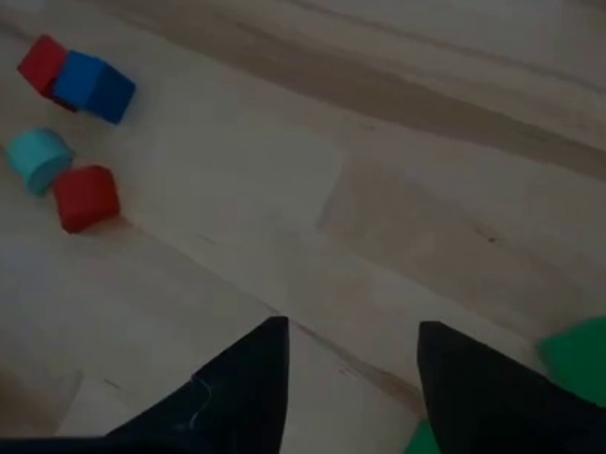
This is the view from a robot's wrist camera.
> Is the gripper located right or left of the small red block at (85,185) in the camera view?
A) right B) left
A
> If someone slid the blue cube at (94,88) over to the small red block at (85,185), would it travel up or down in the frame?
A) up B) down
B
> I need the image direction: is the green block at (593,357) up or down from the blue cube at (94,88) in this shot?
A) down B) up
A
> Pretend the robot grabs the blue cube at (94,88) and brings it to the green block at (593,357). Does the gripper carry it left or right in the frame?
A) left B) right
B
> From where the camera sits, is the blue cube at (94,88) farther or closer than the green block at (593,357)?
A) farther B) closer
A
> quick depth q: does the green block at (593,357) need to go farther from the cam or closer to the cam to get to the small red block at (85,185)?
A) farther B) closer
A
